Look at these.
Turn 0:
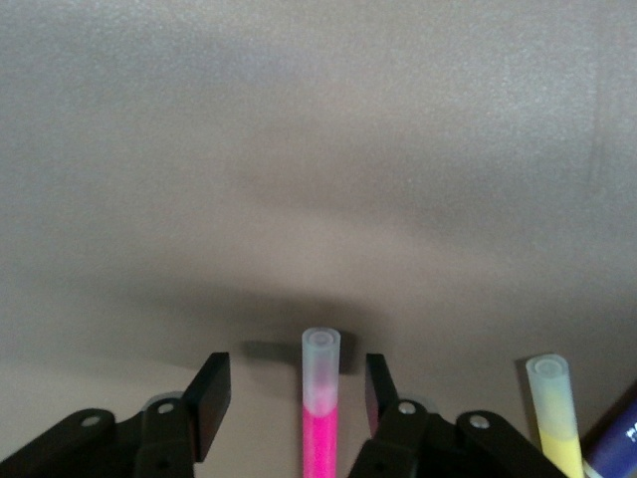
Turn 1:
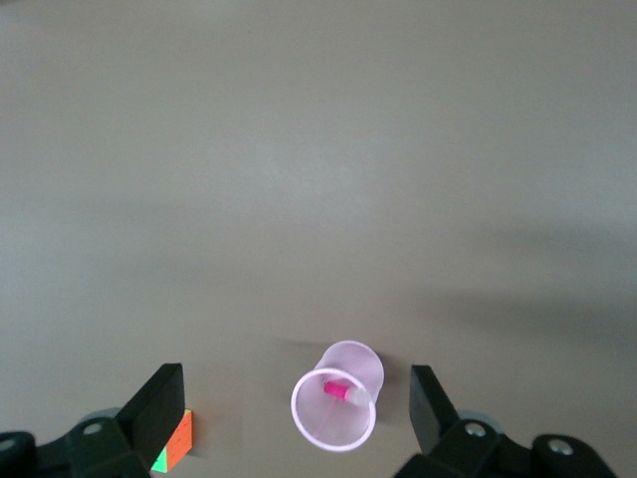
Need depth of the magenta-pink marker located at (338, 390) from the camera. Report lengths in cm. 47.2 centimetres.
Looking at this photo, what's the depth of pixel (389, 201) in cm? 45.4 centimetres.
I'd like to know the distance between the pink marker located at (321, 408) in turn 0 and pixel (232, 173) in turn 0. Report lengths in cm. 10.2 centimetres.
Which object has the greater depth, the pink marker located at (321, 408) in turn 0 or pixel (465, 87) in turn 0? The pink marker located at (321, 408) in turn 0.
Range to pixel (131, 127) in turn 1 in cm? 54.4 centimetres.
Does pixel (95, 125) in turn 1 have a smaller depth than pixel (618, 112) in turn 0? No.
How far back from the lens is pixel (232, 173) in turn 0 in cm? 13.7 centimetres.
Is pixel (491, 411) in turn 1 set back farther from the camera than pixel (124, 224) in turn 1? No.
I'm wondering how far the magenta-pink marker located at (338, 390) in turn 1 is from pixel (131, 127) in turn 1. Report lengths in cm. 45.6 centimetres.
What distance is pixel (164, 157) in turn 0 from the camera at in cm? 13.6 centimetres.
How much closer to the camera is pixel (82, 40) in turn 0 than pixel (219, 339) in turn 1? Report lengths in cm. 41.5 centimetres.
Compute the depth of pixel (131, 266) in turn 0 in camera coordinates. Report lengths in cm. 15.3 centimetres.
